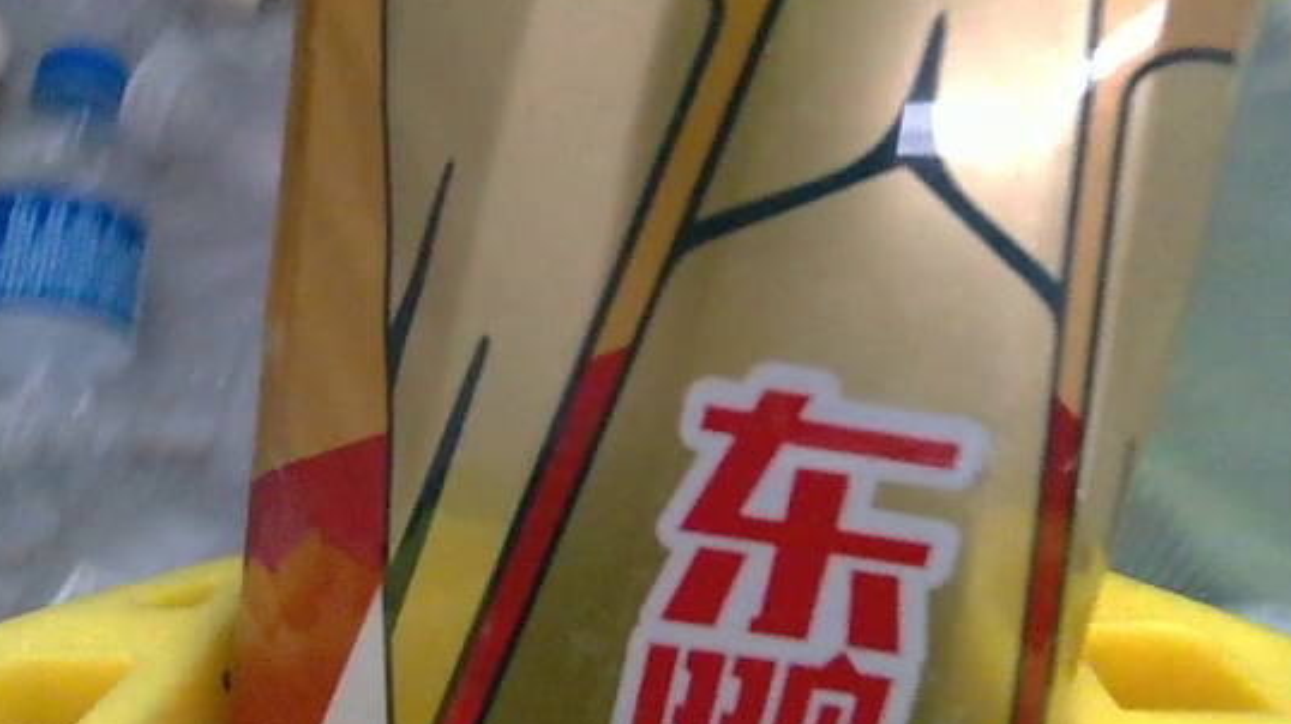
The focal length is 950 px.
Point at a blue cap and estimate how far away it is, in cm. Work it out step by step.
Position in the image: (82, 73)
Opposite edges: (36, 72), (124, 83)
Size in the image = sqrt((124 - 36)**2 + (83 - 72)**2) = 89 px
True size ~ 3.1 cm
Depth = focal length * true size / size in the image = 950 * 3.1 / 89 = 33.1 cm
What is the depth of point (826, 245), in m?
0.05
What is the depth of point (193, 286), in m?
0.35
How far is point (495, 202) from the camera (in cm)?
5.3
